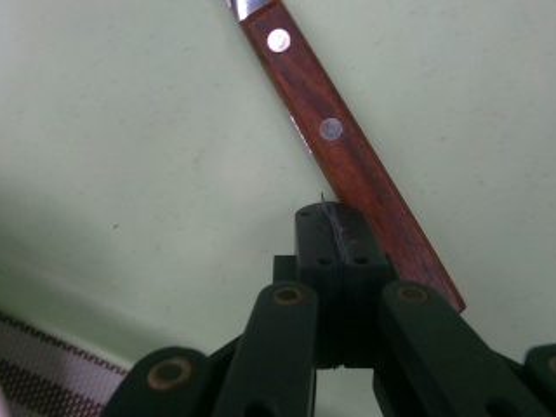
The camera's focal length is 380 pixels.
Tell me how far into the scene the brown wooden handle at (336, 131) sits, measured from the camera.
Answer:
roughly 11.0 cm
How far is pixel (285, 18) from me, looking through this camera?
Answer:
roughly 11.0 cm
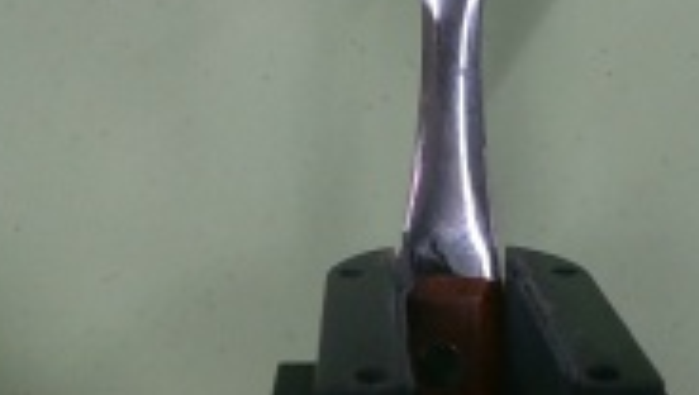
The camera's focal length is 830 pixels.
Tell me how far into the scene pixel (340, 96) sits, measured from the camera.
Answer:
roughly 14.4 cm
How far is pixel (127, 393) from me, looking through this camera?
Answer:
roughly 13.7 cm
